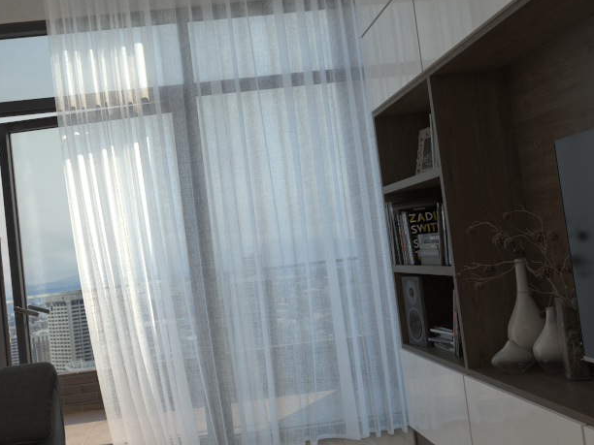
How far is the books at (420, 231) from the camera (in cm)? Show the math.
Opposite edges: (420, 208), (420, 264)
Physical size ≈ 26.5 cm
Apparent size = 264 − 208 = 56 px
Focal length ≈ 860 px
Distance from the camera = focal length × physical size / apparent size = 860 × 26.5 / 56 = 407.0 cm
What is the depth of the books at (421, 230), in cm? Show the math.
Opposite edges: (422, 206), (425, 263)
Physical size ≈ 26.3 cm
Apparent size = √((425 − 422)² + (263 − 206)²) = 57 px
Distance from the camera = focal length × physical size / apparent size = 860 × 26.3 / 57 = 396.8 cm
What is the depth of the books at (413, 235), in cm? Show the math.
Opposite edges: (417, 207), (417, 264)
Physical size ≈ 27.6 cm
Apparent size = 264 − 207 = 57 px
Distance from the camera = focal length × physical size / apparent size = 860 × 27.6 / 57 = 416.4 cm
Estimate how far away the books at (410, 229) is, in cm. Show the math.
Opposite edges: (415, 203), (415, 265)
Physical size ≈ 30.5 cm
Apparent size = 265 − 203 = 62 px
Distance from the camera = focal length × physical size / apparent size = 860 × 30.5 / 62 = 423.1 cm
